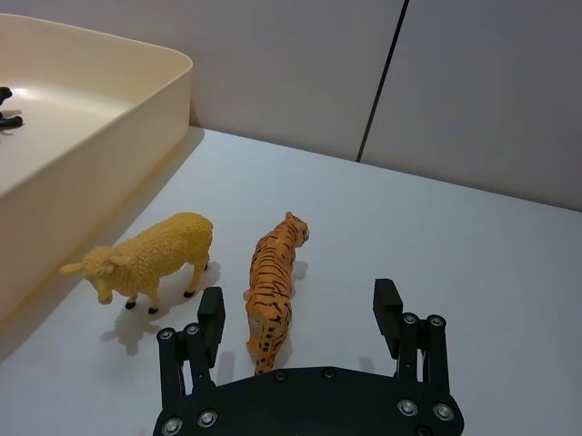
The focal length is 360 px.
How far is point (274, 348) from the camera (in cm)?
18.9
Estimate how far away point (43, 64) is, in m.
0.393
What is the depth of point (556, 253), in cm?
35.8
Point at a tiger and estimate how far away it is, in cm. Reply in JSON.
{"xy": [274, 290], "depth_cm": 18.7}
